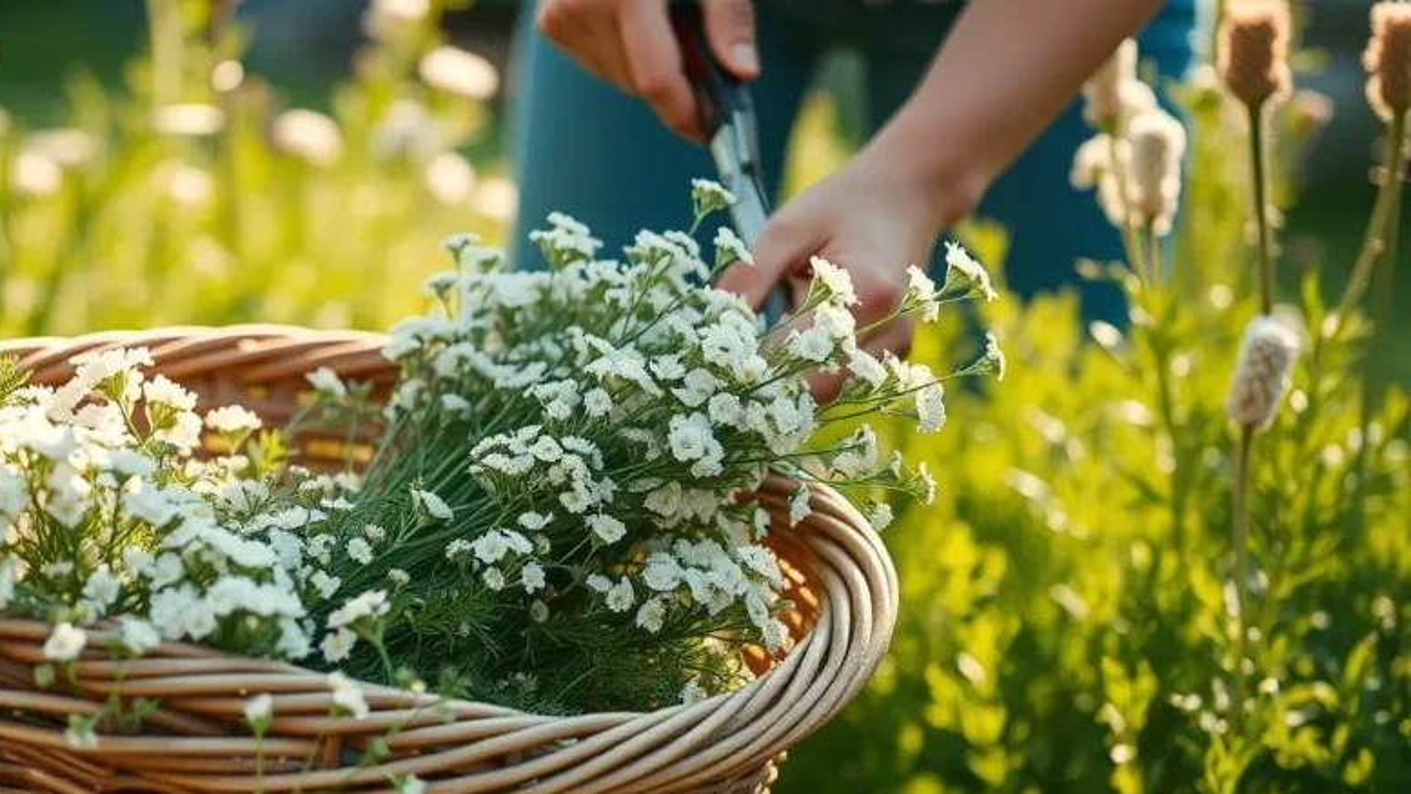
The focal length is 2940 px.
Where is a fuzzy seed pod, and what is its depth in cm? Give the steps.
Location: (1157, 166)
Opposite edges: (1154, 109), (1159, 233)
Size in pixels = sqrt((1159 - 1154)**2 + (233 - 109)**2) = 124 px
Physical size ~ 5.8 cm
Distance = focal length * physical size / size in pixels = 2940 * 5.8 / 124 = 137.5 cm
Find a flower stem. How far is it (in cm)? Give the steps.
Location: (1381, 311)
Opposite edges: (1357, 520), (1402, 115)
Size in pixels = sqrt((1402 - 1357)**2 + (520 - 115)**2) = 407 px
Physical size ~ 19.7 cm
Distance = focal length * physical size / size in pixels = 2940 * 19.7 / 407 = 142.3 cm
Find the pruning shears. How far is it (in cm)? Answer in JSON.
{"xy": [725, 129], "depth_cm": 133.3}
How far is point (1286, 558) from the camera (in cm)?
134.7
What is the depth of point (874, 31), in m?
1.546
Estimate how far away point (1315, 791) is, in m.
1.361
